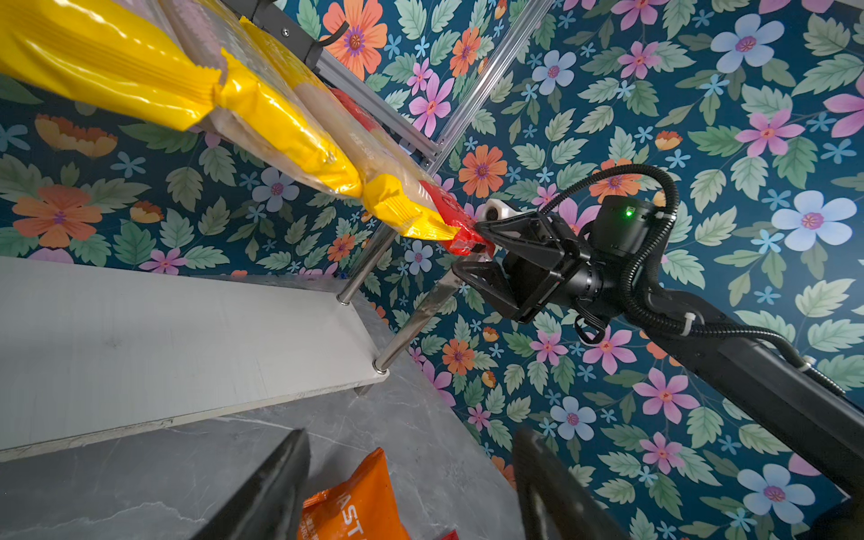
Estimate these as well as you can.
the yellow pack near [97, 51] left or right of hand: Left.
the yellow pack near [97, 51] vertical misalignment, end effector frame: Up by 4 inches.
gripper advance to level with the orange bag near [352, 510]: 5 inches.
the orange bag near [352, 510] left/right of gripper: Left.
